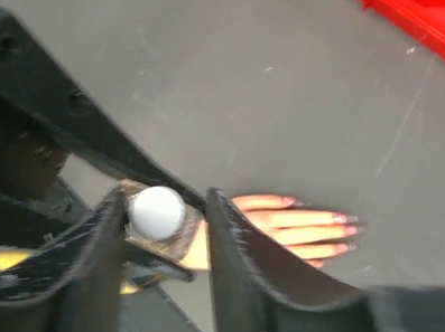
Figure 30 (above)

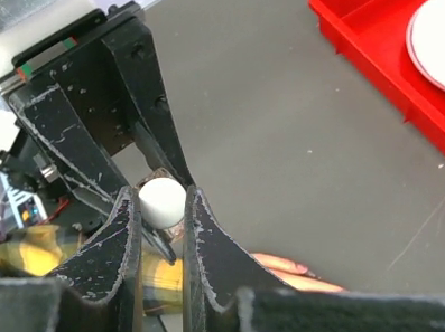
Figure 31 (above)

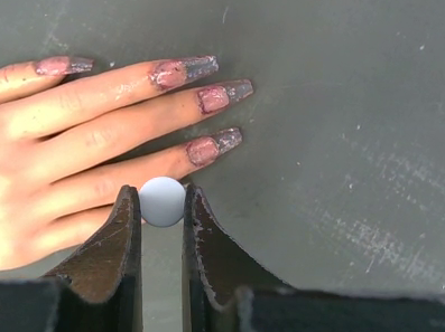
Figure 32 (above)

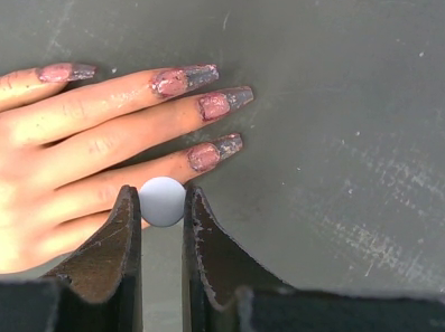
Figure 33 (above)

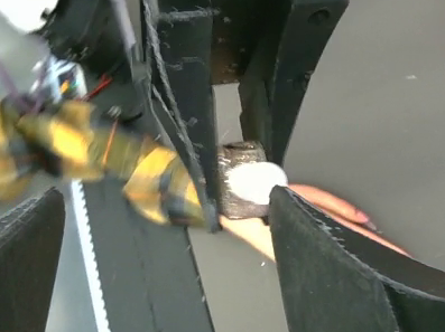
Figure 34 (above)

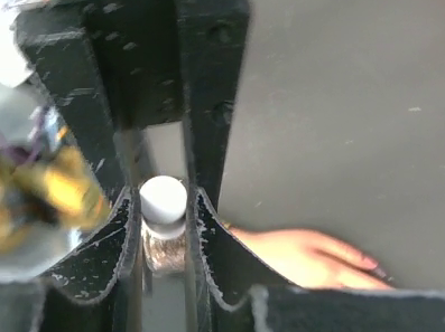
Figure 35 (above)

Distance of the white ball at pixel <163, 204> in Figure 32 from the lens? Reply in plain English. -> The distance from the camera to the white ball at pixel <163, 204> in Figure 32 comes out to 13.1 cm.
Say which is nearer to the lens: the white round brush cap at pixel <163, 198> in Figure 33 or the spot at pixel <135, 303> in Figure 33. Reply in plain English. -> When the white round brush cap at pixel <163, 198> in Figure 33 and the spot at pixel <135, 303> in Figure 33 are compared by distance to the camera, the closer is the spot at pixel <135, 303> in Figure 33.
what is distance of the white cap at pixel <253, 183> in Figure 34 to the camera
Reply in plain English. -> The range from the camera to the white cap at pixel <253, 183> in Figure 34 is 18.4 cm.
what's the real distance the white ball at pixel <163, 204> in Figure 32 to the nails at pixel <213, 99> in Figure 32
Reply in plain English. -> The Euclidean distance from the white ball at pixel <163, 204> in Figure 32 to the nails at pixel <213, 99> in Figure 32 measures 5.9 cm.
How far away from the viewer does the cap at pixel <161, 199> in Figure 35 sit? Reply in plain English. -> The cap at pixel <161, 199> in Figure 35 is at a depth of 13.5 cm.
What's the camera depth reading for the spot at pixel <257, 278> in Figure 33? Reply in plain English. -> In camera coordinates, the spot at pixel <257, 278> in Figure 33 has a depth of 8.0 cm.
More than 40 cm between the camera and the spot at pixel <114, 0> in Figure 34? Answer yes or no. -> yes
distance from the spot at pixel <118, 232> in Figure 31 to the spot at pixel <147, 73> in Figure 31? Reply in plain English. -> From the spot at pixel <118, 232> in Figure 31 to the spot at pixel <147, 73> in Figure 31 it is 12.5 cm.
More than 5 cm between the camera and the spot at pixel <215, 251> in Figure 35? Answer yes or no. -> yes
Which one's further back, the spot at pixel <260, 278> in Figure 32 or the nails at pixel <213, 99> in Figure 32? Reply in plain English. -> Seen from the camera, of the spot at pixel <260, 278> in Figure 32 and the nails at pixel <213, 99> in Figure 32 the further one is the nails at pixel <213, 99> in Figure 32.
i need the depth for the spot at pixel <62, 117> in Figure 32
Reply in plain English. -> The distance between the lens and the spot at pixel <62, 117> in Figure 32 is 16.9 cm.
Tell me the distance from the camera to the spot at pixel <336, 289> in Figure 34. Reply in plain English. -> The z-distance from the camera to the spot at pixel <336, 289> in Figure 34 is 9.3 cm.
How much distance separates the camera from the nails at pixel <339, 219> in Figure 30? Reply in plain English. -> The camera sees the nails at pixel <339, 219> in Figure 30 at a depth of 47.8 cm.
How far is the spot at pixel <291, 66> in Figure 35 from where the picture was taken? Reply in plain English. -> From where the picture was taken, the spot at pixel <291, 66> in Figure 35 is about 50.8 cm away.
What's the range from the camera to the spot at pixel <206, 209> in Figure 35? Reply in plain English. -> From the lens, the spot at pixel <206, 209> in Figure 35 is about 11.9 cm away.
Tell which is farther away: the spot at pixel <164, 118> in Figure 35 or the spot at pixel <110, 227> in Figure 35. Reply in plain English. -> From the camera's viewpoint, the farther of the spot at pixel <164, 118> in Figure 35 and the spot at pixel <110, 227> in Figure 35 is the spot at pixel <164, 118> in Figure 35.
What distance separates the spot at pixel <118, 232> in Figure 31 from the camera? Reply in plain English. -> The depth at the spot at pixel <118, 232> in Figure 31 is 10.2 cm.
